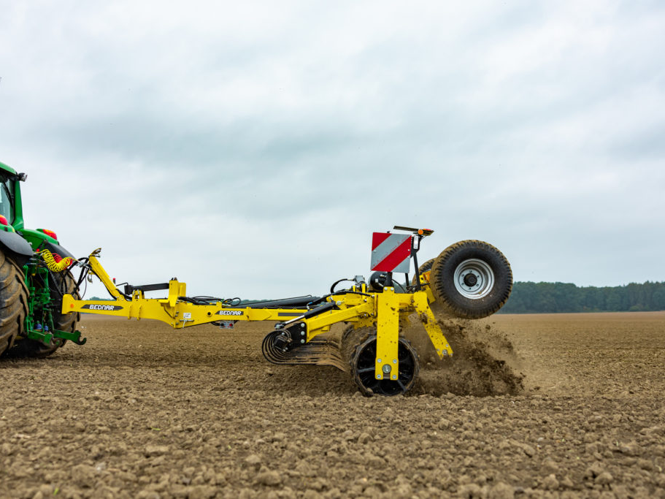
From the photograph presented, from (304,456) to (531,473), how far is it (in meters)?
1.43

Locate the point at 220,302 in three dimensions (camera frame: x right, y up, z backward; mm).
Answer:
(-1524, -715, -7203)

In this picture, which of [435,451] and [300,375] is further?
[300,375]

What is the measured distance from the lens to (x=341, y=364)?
5.70 metres

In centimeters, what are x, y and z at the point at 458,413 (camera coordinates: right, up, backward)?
(108, -141, -450)

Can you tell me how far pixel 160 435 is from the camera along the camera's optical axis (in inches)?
148

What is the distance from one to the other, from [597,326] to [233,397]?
67.5 ft

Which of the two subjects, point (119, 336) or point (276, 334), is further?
point (119, 336)

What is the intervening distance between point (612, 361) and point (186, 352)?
7.55m

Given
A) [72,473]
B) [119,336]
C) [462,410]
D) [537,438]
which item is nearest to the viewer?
[72,473]

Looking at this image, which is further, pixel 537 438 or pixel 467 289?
pixel 467 289

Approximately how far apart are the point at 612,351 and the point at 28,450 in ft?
35.4

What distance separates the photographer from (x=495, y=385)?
5.91 meters

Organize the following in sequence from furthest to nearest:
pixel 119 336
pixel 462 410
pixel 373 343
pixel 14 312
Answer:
pixel 119 336, pixel 14 312, pixel 373 343, pixel 462 410

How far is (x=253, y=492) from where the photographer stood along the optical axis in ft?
9.39

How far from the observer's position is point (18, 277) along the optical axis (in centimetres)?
679

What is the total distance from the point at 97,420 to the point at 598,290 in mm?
73518

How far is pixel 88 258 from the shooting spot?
25.1ft

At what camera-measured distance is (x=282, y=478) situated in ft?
10.0

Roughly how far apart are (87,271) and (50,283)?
2.35 feet

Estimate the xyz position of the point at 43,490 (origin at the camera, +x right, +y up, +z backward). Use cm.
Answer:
(-153, -128, -283)

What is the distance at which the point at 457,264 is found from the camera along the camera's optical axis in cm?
593

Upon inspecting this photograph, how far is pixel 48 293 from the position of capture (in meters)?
7.62
